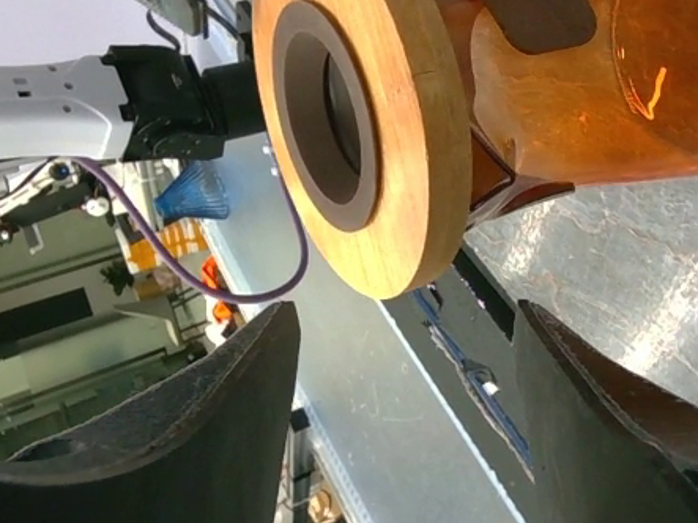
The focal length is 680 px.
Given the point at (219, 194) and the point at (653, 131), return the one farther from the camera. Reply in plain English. I'd go with the point at (219, 194).
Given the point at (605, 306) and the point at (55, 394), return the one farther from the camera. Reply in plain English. I'd go with the point at (55, 394).
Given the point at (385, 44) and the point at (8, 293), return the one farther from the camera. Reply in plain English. I'd go with the point at (8, 293).
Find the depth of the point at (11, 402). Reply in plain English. Estimated at 5955 millimeters.
